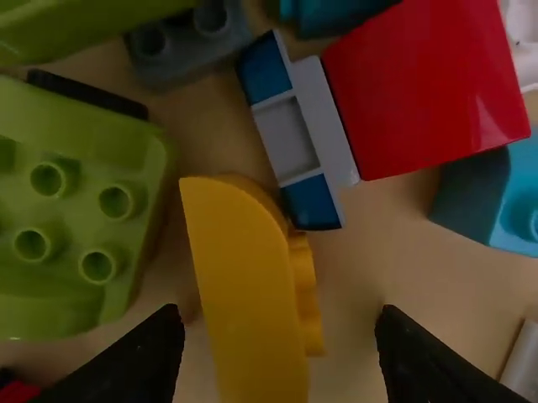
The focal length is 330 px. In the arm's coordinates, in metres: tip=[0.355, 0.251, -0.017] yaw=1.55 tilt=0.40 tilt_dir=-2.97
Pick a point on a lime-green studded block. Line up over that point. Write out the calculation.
Lime-green studded block: at (76, 202)
Where the gripper would land: (277, 323)
Gap right in the image ≈ -0.046 m
Gap up in the image ≈ 0.036 m
Image right, in the arm's axes = (cos(yaw), sin(yaw)) = (cos(1.55), sin(1.55)) = (0.021, 1.000)
Image up, in the arm's axes = (-sin(yaw), cos(yaw)) = (-1.000, 0.021)
Move = gap right * image right + gap up * image up = -0.046 * (0.021, 1.000) + 0.036 * (-1.000, 0.021) = (-0.037, -0.045) m
Goal = tip + move = (0.355, 0.251) + (-0.037, -0.045) = (0.318, 0.206) m
Distance to move = sqrt((-0.037)^2 + (-0.045)^2) = 0.058 m
Already lined up (within 0.02 m)? 0.058 >= 0.02, so no
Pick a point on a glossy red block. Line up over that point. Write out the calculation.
Glossy red block: at (424, 84)
Where the gripper would land: (277, 323)
Gap right in the image ≈ 0.031 m
Gap up in the image ≈ 0.060 m
Image right, in the arm's axes = (cos(yaw), sin(yaw)) = (cos(1.55), sin(1.55)) = (0.021, 1.000)
Image up, in the arm's axes = (-sin(yaw), cos(yaw)) = (-1.000, 0.021)
Move = gap right * image right + gap up * image up = 0.031 * (0.021, 1.000) + 0.060 * (-1.000, 0.021) = (-0.059, 0.032) m
Goal = tip + move = (0.355, 0.251) + (-0.059, 0.032) = (0.296, 0.283) m
Distance to move = sqrt((-0.059)^2 + 0.032^2) = 0.067 m
Already lined up (within 0.02 m)? 0.067 >= 0.02, so no
